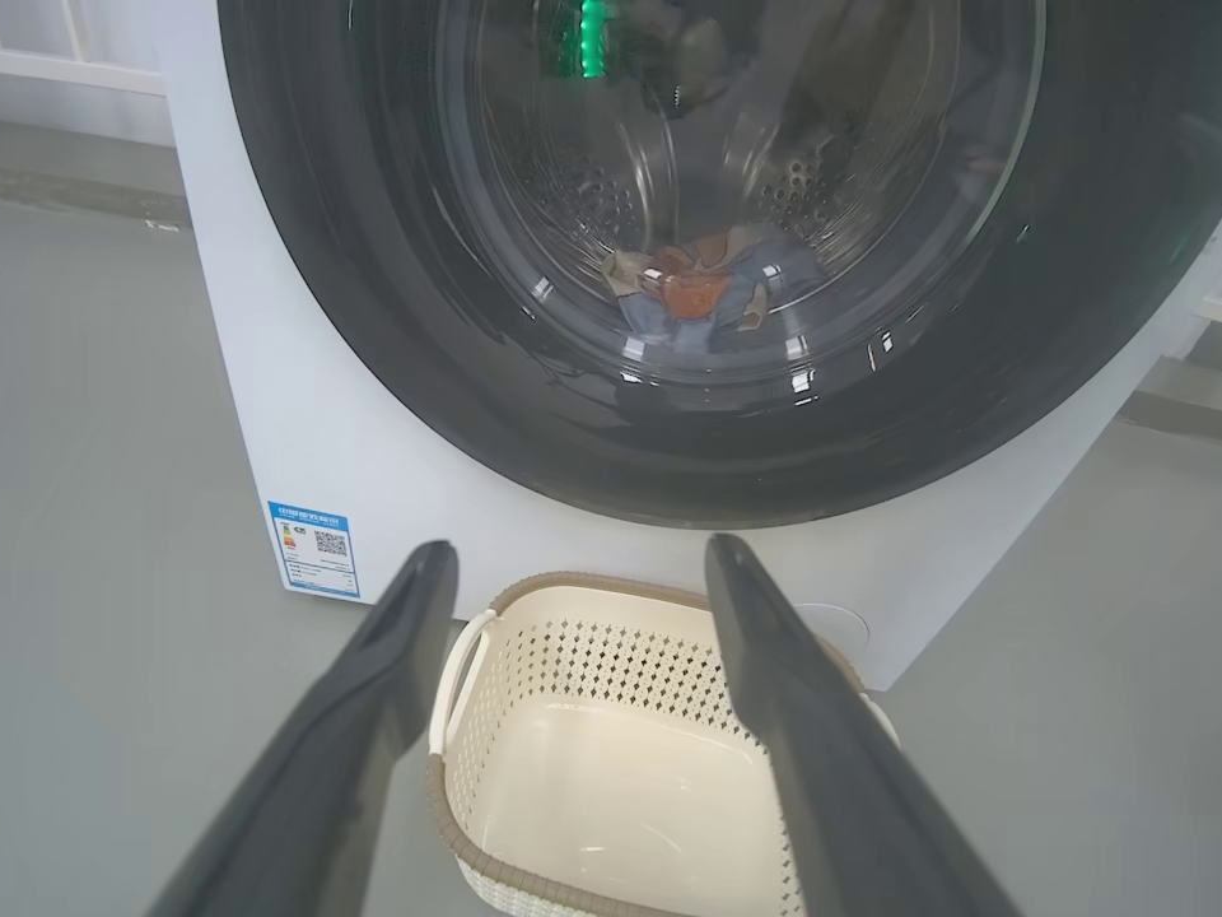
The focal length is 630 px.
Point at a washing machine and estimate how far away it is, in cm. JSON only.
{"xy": [913, 231], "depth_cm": 34.9}
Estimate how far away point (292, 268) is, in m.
0.38
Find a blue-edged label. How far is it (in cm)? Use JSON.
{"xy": [313, 533], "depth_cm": 52.0}
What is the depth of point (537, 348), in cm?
38.2
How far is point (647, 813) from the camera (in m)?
0.49
